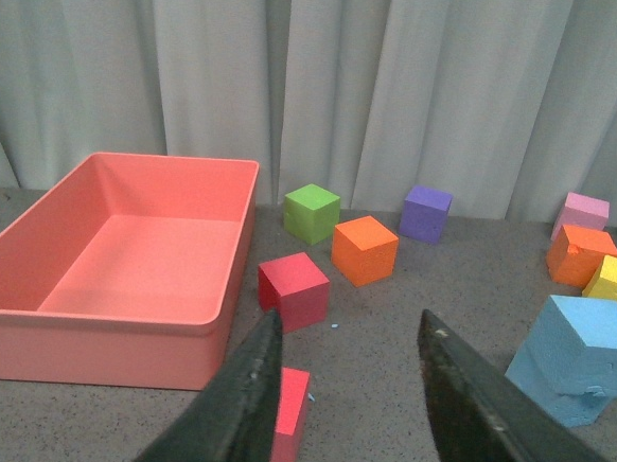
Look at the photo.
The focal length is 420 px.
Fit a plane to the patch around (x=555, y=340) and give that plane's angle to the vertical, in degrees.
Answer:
2
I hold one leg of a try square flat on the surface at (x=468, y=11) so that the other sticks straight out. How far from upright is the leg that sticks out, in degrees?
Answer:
89
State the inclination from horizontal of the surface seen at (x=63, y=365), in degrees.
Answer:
84
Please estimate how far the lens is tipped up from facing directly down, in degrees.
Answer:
59
